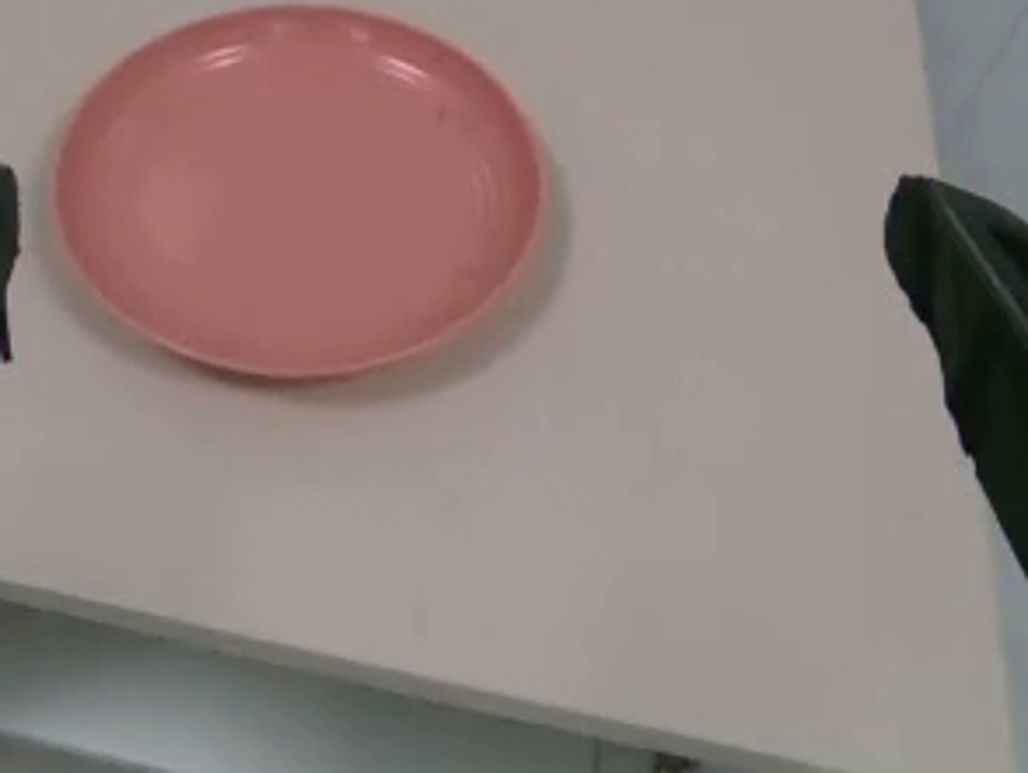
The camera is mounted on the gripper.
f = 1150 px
breadth of the plate at [295, 187]:
7.2 inches
the plate at [295, 187] depth value:
17.9 inches
